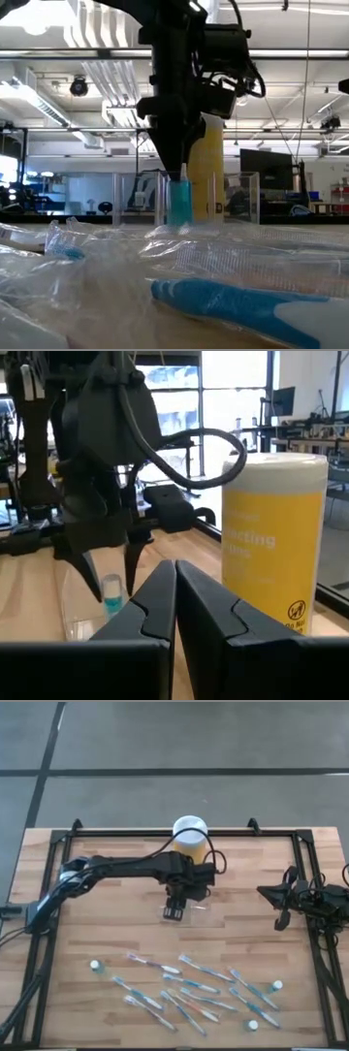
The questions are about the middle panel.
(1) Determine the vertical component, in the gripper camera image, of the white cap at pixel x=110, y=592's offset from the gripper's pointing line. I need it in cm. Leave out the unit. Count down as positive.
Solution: +13.9
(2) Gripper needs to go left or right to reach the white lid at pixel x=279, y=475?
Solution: right
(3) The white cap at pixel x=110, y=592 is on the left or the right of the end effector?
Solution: left
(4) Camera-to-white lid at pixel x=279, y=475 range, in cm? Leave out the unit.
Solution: 28.8
